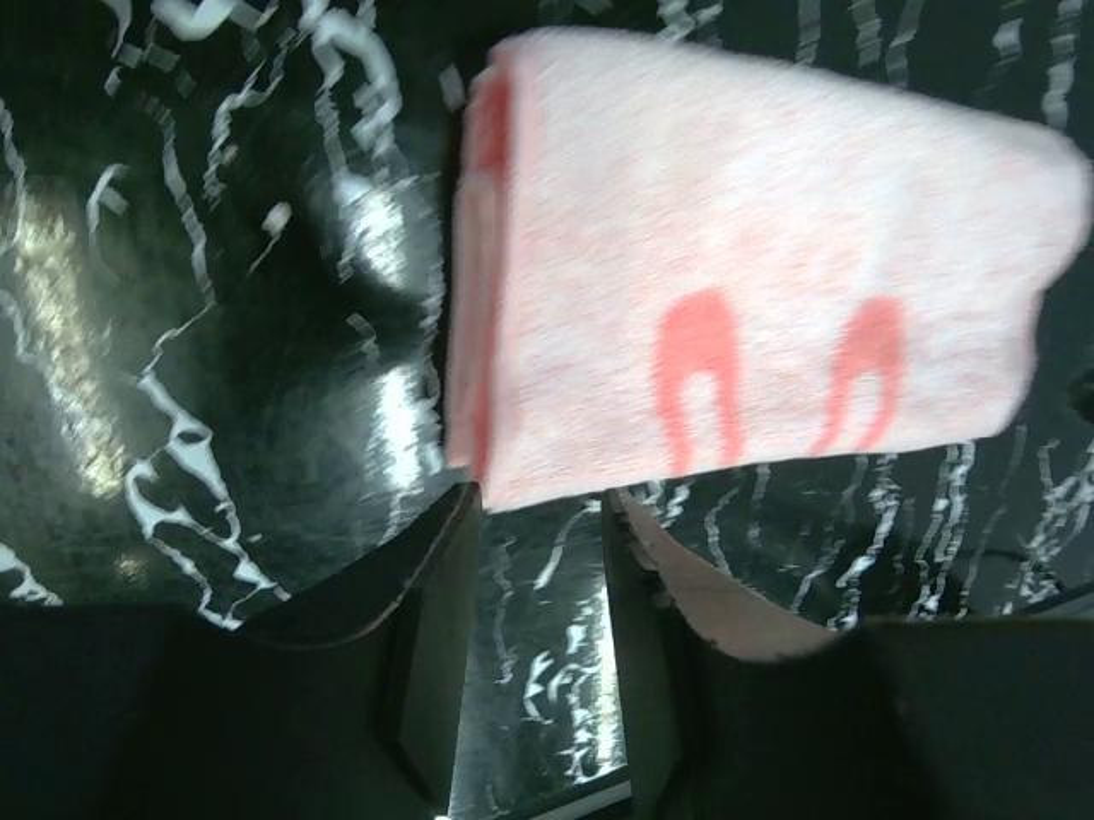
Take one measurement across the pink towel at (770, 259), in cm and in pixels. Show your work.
True size ≈ 12.9 cm
Edges: (760, 460), (780, 64)
Size in pixels = sqrt((780 - 760)^2 + (460 - 64)^2) = 397 px
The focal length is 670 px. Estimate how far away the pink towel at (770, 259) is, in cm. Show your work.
Depth = focal length * true size / size in pixels = 670 * 12.9 / 397 = 21.8 cm
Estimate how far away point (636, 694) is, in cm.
11.8
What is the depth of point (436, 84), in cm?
17.9
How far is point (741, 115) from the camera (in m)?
0.19
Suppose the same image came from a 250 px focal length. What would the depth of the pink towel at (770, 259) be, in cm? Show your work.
Depth = focal length * true size / size in pixels = 250 * 12.9 / 397 = 8.1 cm
